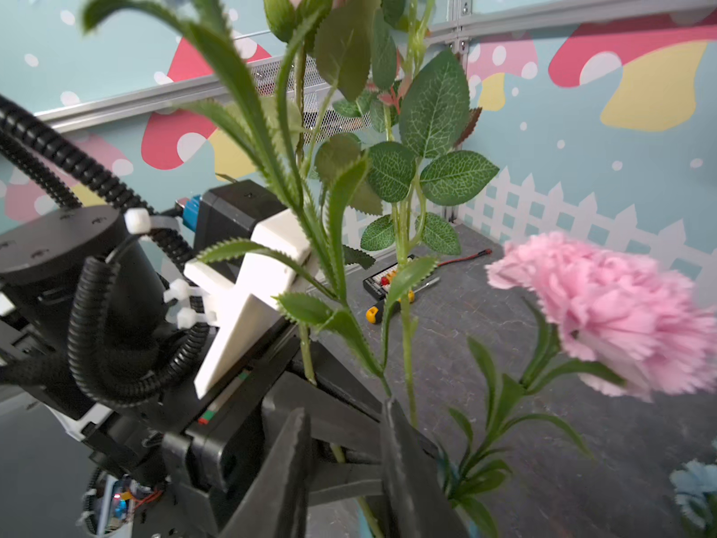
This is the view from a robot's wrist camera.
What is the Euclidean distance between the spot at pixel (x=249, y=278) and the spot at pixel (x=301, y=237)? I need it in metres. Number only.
0.025
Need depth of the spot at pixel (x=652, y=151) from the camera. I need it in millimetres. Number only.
469
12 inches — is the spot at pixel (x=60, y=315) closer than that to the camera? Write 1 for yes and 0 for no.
1
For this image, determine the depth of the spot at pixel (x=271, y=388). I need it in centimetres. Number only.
13.7
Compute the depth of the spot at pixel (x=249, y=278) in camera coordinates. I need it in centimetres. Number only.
11.3
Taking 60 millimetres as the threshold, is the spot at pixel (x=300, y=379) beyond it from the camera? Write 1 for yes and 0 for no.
1
